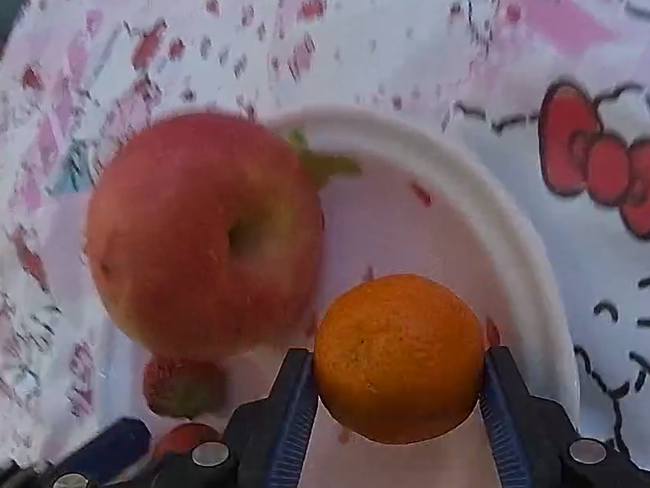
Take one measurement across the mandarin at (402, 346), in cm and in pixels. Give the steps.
True size ≈ 4.4 cm
Edge pixels: (371, 441), (426, 278)
Size in the image = √((426 − 371)² + (441 − 278)²) = 172 px
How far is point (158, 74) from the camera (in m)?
0.234
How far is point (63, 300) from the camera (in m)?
0.245
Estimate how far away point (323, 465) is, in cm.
15.6
